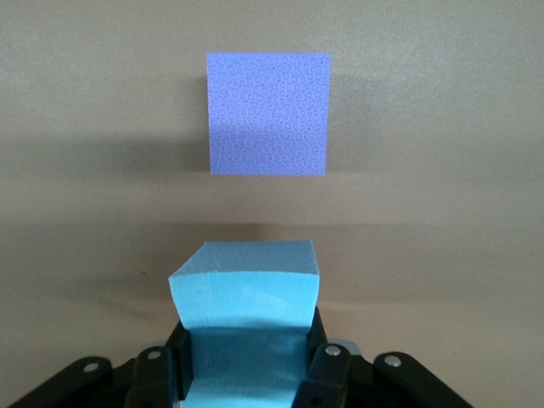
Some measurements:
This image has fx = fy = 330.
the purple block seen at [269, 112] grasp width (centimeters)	5.8
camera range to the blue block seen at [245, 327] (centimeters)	13.1
